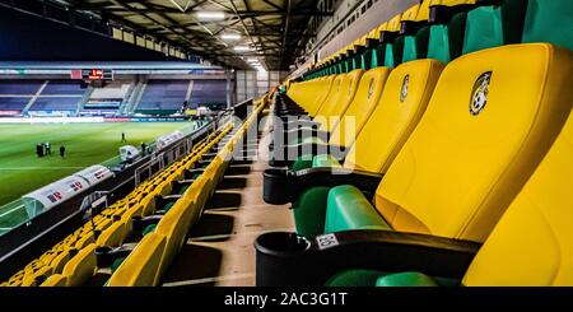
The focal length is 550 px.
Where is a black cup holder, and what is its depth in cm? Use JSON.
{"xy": [280, 259], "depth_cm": 97.2}
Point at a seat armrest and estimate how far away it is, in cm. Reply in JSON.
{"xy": [357, 254], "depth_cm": 100.0}
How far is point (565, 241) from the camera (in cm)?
88.2
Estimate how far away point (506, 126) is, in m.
1.038
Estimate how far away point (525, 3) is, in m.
1.151
